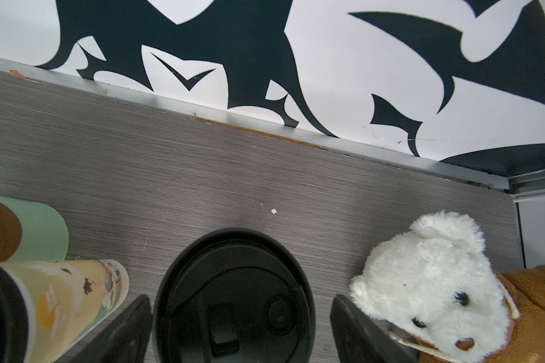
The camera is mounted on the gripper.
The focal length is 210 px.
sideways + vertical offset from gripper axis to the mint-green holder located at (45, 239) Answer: 8.8 inches to the left, 2.6 inches down
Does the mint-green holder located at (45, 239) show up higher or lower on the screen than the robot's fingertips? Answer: Higher
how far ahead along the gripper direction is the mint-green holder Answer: About 4.7 inches
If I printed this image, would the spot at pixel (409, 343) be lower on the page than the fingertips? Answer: Yes
